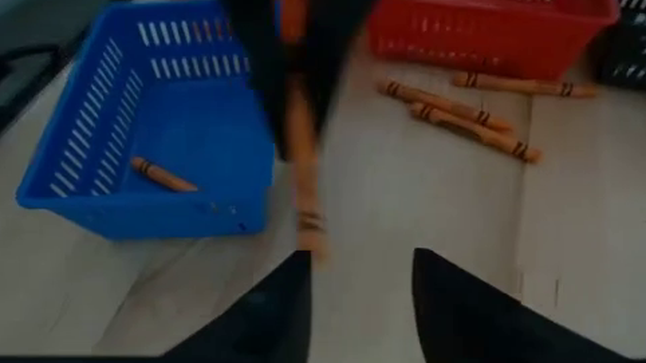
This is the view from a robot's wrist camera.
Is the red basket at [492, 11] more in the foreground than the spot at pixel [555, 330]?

No

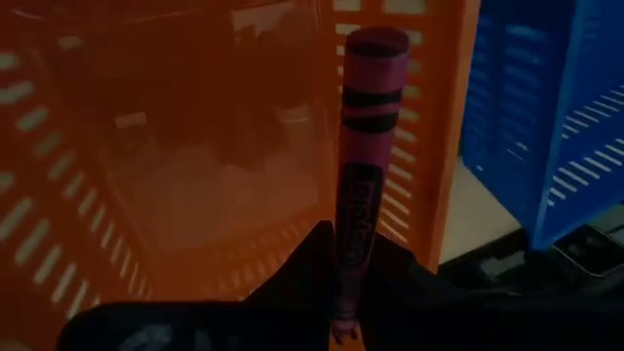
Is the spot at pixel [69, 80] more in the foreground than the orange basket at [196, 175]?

Yes

